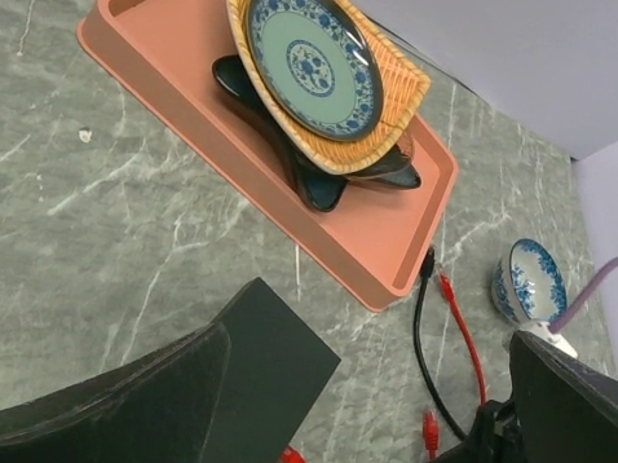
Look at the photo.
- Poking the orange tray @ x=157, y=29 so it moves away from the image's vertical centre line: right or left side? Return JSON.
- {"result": "right"}
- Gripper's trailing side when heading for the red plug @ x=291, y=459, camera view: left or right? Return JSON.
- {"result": "right"}
